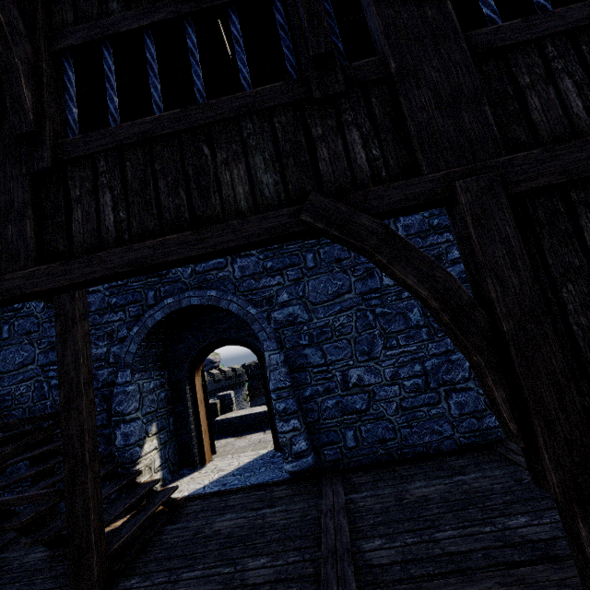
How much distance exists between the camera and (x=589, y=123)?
67.9 inches

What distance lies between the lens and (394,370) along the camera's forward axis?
5.64m

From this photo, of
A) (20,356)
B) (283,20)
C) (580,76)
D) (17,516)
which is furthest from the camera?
(20,356)

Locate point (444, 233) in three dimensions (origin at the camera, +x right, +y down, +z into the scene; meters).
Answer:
(3.02, -1.23, 5.94)

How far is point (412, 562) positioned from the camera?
302cm

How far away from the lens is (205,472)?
6.71 m

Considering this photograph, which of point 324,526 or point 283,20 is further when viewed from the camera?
point 324,526

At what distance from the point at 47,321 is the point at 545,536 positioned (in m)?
9.02

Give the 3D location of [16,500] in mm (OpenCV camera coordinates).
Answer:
(-3508, 2580, 3711)

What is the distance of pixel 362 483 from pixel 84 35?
6266 mm

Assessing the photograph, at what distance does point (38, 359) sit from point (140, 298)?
262 centimetres

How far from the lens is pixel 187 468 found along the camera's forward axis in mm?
7211

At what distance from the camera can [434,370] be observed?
5562 millimetres

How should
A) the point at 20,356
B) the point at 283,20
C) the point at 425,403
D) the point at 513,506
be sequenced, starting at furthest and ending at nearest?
1. the point at 20,356
2. the point at 425,403
3. the point at 513,506
4. the point at 283,20

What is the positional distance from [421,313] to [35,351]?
8257mm

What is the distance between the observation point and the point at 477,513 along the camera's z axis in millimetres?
3549

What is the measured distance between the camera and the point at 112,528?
199 inches

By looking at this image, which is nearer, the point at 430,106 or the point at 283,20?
the point at 430,106

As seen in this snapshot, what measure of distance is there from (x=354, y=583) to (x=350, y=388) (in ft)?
9.87

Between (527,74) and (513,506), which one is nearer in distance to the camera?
(527,74)

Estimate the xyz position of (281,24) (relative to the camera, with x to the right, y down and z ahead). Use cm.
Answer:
(-9, -188, 205)

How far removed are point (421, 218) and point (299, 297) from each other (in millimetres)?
2977

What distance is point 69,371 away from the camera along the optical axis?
12.7ft
